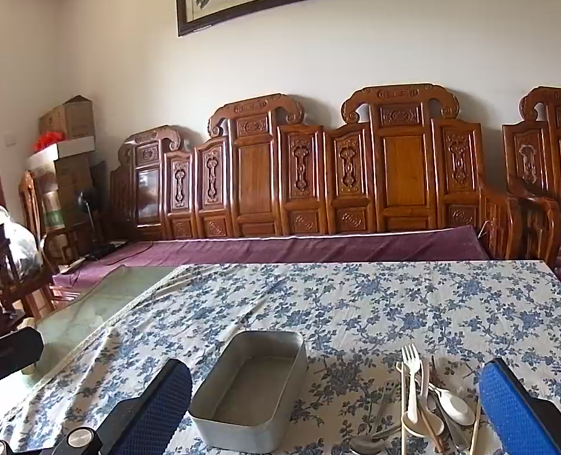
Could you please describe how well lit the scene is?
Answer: The scene is fairly well lit with soft light, and the main objects are easy to make out.
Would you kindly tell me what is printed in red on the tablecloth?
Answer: The floral pattern on the tablecloth is actually blue rather than red.
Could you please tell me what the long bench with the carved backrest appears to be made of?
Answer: It appears to be made of polished reddish-brown wood.
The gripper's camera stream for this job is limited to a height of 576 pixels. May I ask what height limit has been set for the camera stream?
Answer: 576 pixels
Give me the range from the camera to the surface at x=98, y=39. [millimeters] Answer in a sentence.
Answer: It's 1994 millimetres away.
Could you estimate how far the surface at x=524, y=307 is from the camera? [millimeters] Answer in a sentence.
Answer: The depth is 559 millimetres.
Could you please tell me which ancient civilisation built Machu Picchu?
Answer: The Inca civilisation
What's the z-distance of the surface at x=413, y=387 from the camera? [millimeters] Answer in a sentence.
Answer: The depth is 415 millimetres.
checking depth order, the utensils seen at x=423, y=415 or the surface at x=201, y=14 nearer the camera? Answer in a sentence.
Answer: It's the utensils seen at x=423, y=415.
